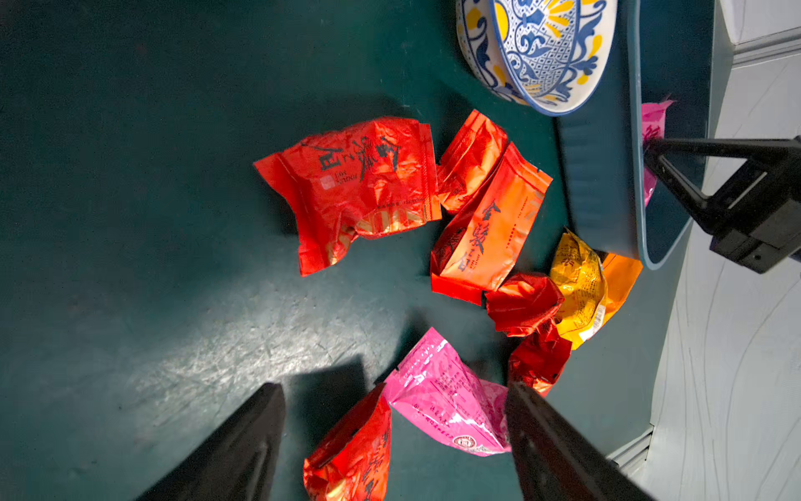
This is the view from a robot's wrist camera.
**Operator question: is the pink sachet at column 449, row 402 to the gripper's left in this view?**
no

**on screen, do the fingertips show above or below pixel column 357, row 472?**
above

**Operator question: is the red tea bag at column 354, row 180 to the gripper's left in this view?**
yes

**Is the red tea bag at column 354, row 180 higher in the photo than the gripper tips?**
yes

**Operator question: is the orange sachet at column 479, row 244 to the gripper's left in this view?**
no

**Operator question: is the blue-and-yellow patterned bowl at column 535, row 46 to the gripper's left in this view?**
no

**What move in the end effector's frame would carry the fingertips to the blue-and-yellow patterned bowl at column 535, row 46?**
right: 97 mm, then up: 116 mm, then forward: 172 mm

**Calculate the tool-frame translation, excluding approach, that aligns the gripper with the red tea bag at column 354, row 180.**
left: 20 mm, then up: 54 mm

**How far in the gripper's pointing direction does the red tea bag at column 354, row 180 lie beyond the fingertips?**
66 mm

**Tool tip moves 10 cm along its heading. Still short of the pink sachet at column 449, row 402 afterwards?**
no

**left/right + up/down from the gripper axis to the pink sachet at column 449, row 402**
right: 34 mm, then down: 82 mm

